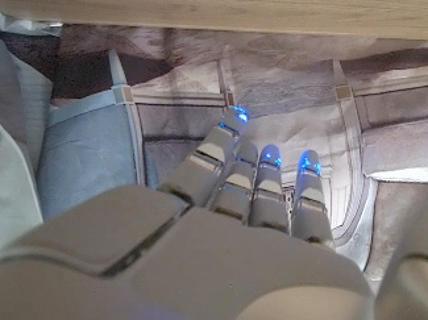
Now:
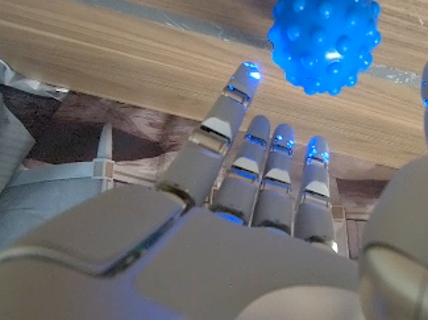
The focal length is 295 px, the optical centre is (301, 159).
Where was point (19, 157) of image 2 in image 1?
[44, 100]
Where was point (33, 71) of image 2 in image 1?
[22, 10]
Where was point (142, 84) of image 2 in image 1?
[135, 0]
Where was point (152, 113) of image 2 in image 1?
[149, 31]
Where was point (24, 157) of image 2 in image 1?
[49, 98]
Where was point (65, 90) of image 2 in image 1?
[58, 24]
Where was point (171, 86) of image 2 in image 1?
out of view
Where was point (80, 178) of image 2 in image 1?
[106, 106]
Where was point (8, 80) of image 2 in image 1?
[3, 26]
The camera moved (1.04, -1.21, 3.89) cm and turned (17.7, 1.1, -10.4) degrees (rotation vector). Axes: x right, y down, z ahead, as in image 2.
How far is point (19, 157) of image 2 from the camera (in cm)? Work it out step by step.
Same point in image 1: (44, 100)
Lens distortion: small, but non-square pixels can throw off triangulation
Depth ≈ 43.4 cm
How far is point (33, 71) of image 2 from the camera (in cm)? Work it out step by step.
Same point in image 1: (22, 10)
Lens distortion: small, but non-square pixels can throw off triangulation
Depth ≈ 42.3 cm
